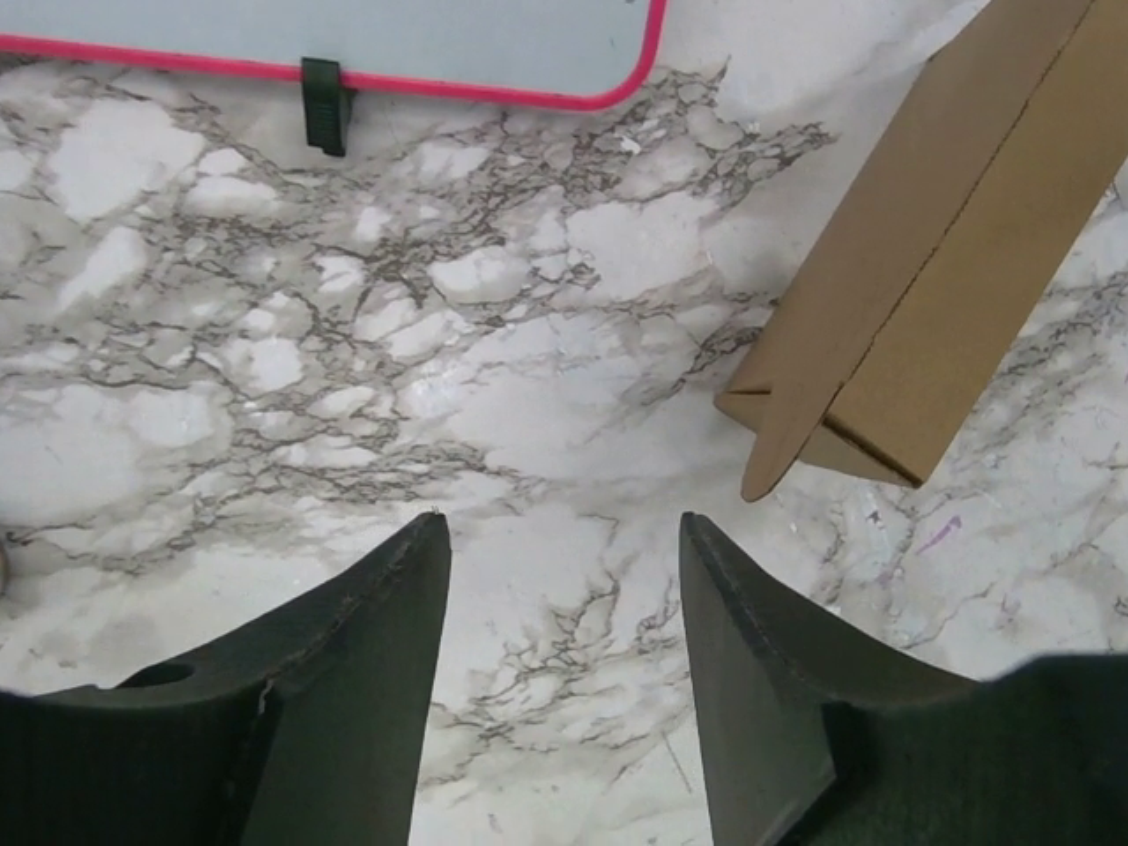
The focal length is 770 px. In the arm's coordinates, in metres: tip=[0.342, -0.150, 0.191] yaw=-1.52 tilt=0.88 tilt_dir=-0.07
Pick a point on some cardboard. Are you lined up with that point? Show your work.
Cardboard: at (1035, 96)
Going straight down, the gripper lands at: (522, 478)
Error right in the image ~ 0.154 m
Error up in the image ~ 0.123 m
Image right, in the arm's axes = (cos(yaw), sin(yaw)) = (cos(-1.52), sin(-1.52)) = (0.051, -0.999)
Image up, in the arm's axes = (-sin(yaw), cos(yaw)) = (0.999, 0.051)
Move = error right * image right + error up * image up = 0.154 * (0.051, -0.999) + 0.123 * (0.999, 0.051) = (0.131, -0.148) m
New position = tip + move = (0.342, -0.150) + (0.131, -0.148) = (0.473, -0.298) m
Length of the move = sqrt(0.131**2 + (-0.148)**2) = 0.198 m
Lined up (within 0.02 m)? 0.198 >= 0.02, so no
